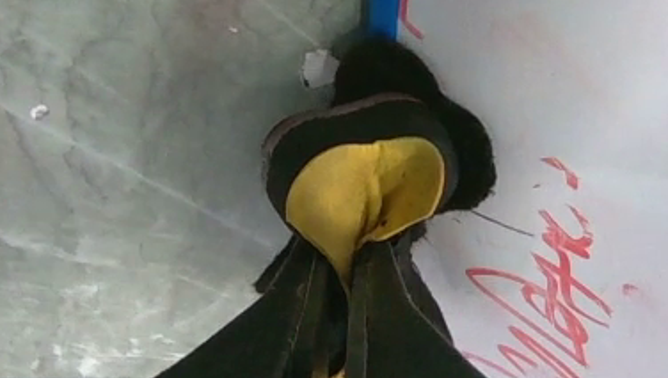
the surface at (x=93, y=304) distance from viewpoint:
20.6 cm
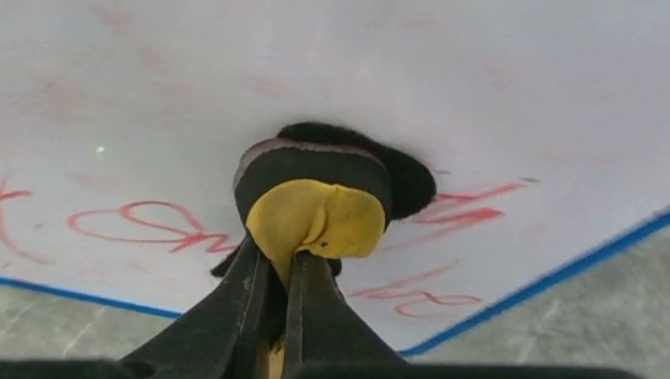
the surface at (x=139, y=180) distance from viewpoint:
15.8 cm
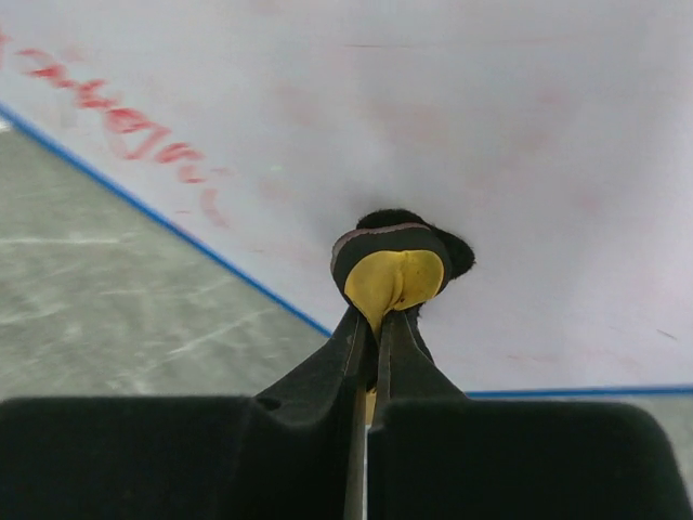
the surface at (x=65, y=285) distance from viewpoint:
21.2 cm
